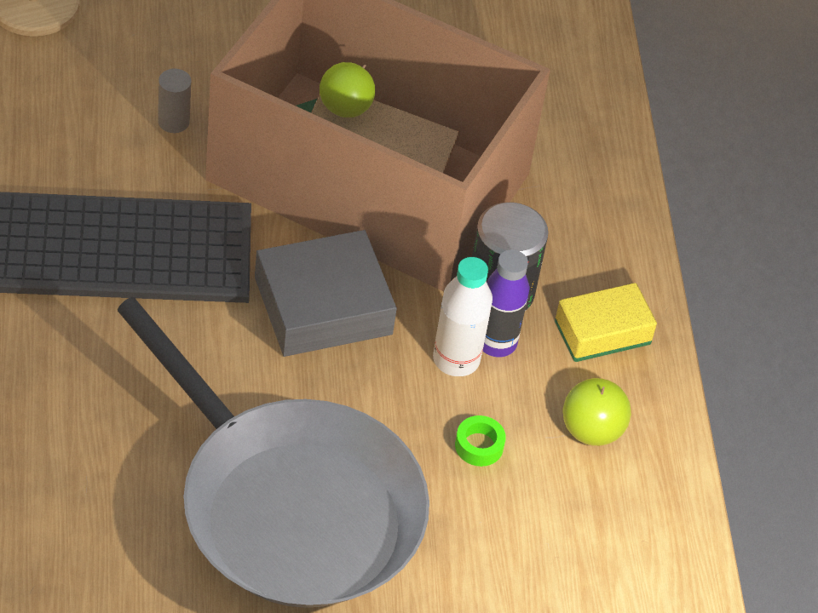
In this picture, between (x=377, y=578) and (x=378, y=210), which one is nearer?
(x=377, y=578)

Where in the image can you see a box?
(325, 293)

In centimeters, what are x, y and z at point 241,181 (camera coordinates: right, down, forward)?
(-18.1, -13.5, 267.5)

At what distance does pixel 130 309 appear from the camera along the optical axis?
2.493 metres

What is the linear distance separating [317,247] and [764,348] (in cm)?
117.3

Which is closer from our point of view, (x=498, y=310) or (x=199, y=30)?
(x=498, y=310)

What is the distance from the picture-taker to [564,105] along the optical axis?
2.824 m

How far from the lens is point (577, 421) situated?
2.495 meters

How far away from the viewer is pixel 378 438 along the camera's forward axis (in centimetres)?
247.2

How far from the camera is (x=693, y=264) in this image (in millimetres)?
3677

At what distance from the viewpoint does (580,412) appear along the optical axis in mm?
2491

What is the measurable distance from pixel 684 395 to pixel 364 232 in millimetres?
379

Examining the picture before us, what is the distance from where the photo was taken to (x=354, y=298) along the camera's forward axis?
2562mm

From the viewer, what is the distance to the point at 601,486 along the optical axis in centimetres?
250.3

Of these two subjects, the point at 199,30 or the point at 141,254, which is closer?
the point at 141,254

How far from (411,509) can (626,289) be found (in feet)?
1.195

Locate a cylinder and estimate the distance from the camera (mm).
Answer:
(174,100), 2700 mm

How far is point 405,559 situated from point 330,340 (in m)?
0.293

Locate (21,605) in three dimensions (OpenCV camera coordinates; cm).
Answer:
(-36.9, 28.6, 235.4)
